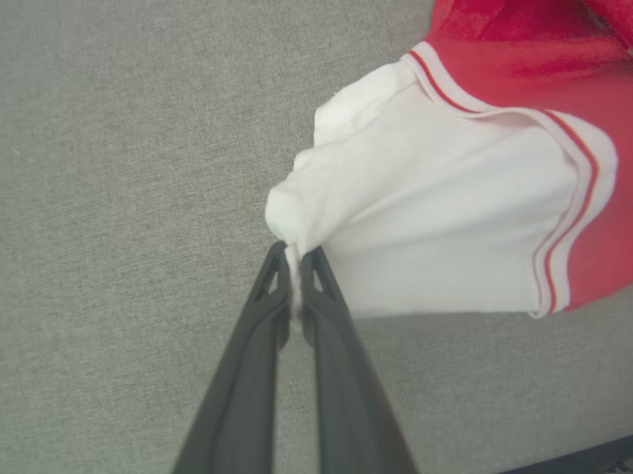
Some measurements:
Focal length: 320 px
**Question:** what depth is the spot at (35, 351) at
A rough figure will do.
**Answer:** I'd estimate 18 cm.

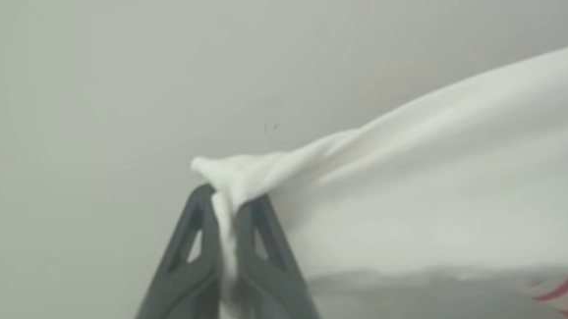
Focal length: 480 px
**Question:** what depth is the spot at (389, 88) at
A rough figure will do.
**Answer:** I'd estimate 57 cm.

